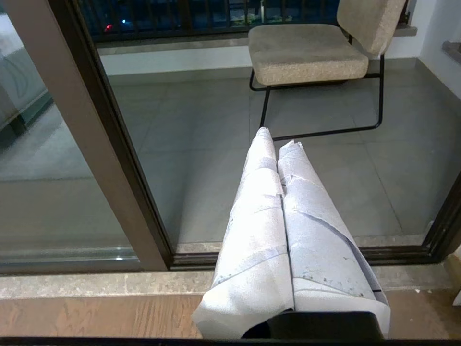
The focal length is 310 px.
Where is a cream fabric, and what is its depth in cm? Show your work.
Location: (303, 53)
Edges: (251, 56), (355, 48)
Size in the image = √((355 − 251)² + (56 − 48)²) = 104 px
Physical size ≈ 52.0 cm
Distance from the camera = focal length × physical size / size in the image = 310 × 52.0 / 104 = 155.0 cm
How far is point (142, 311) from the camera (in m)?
1.015
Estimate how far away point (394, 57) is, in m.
2.200
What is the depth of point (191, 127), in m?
1.806
